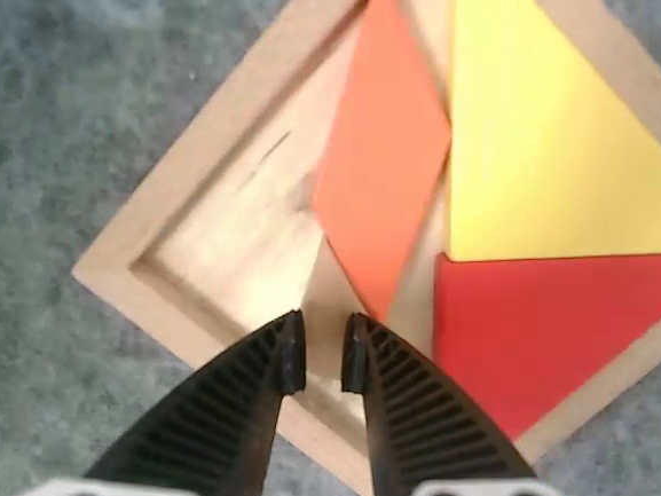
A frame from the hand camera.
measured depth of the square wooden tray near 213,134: 0.109 m
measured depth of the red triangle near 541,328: 0.123 m
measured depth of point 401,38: 0.105 m
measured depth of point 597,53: 0.106 m
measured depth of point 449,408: 0.094 m
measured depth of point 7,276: 0.123 m
